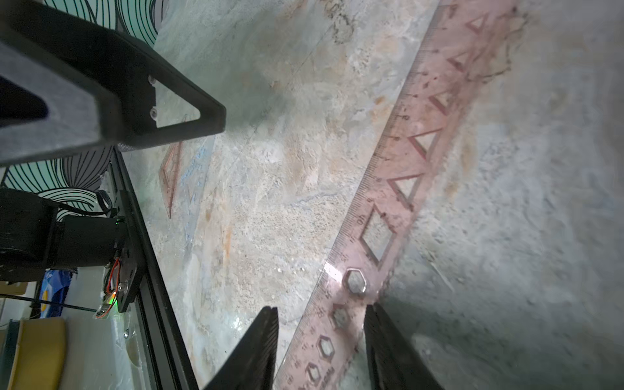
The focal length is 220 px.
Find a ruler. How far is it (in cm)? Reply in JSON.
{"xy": [469, 29], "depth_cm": 9.1}
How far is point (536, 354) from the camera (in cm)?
6.8
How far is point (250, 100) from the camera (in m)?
0.177
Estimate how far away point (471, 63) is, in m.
0.088
